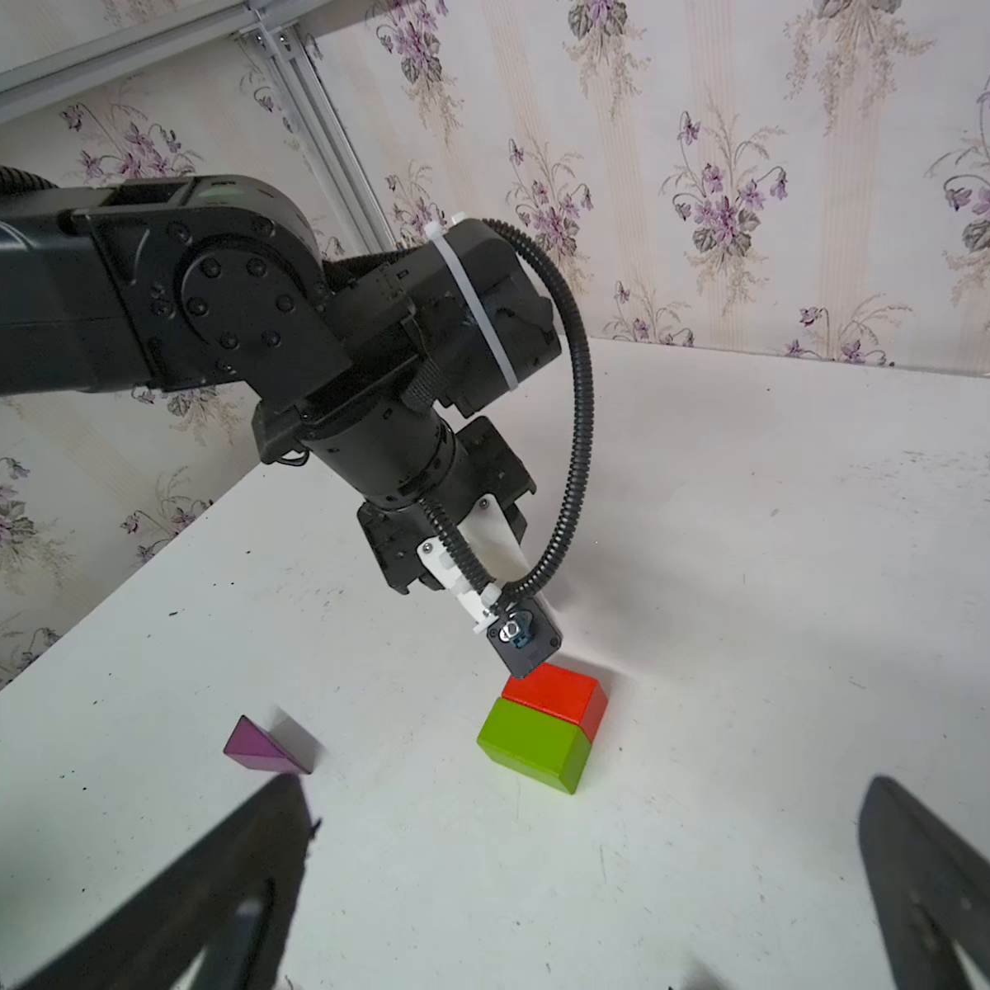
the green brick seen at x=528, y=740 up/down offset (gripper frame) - down: 18.7 cm
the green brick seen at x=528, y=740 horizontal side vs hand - left
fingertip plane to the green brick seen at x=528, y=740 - 17.5 cm
